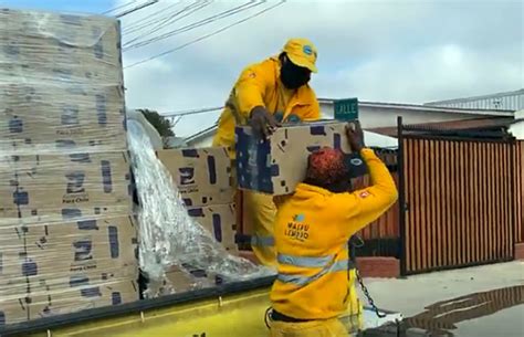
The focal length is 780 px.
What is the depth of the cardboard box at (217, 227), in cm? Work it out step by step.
Opposite edges: (188, 211), (235, 211)
Real size ~ 28.0 cm
Size in the image = 235 - 188 = 47 px
Depth = focal length * real size / size in the image = 780 * 28.0 / 47 = 464.7 cm
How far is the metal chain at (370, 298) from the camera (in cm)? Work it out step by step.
Opposite edges: (356, 271), (384, 317)
Real size ~ 34.1 cm
Size in the image = sqrt((384 - 356)**2 + (317 - 271)**2) = 54 px
Depth = focal length * real size / size in the image = 780 * 34.1 / 54 = 492.6 cm
